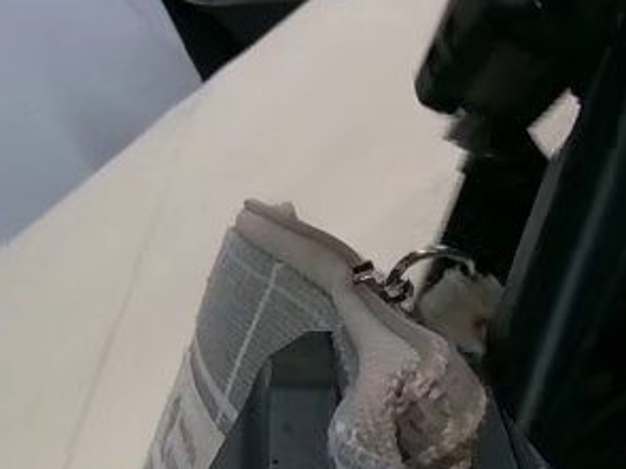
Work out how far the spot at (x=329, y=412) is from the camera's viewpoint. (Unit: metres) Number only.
0.071

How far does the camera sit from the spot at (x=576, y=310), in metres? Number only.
0.092

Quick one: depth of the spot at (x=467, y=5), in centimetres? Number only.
11.9

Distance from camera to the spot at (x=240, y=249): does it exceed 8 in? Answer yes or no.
No

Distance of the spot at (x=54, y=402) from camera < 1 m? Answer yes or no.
Yes

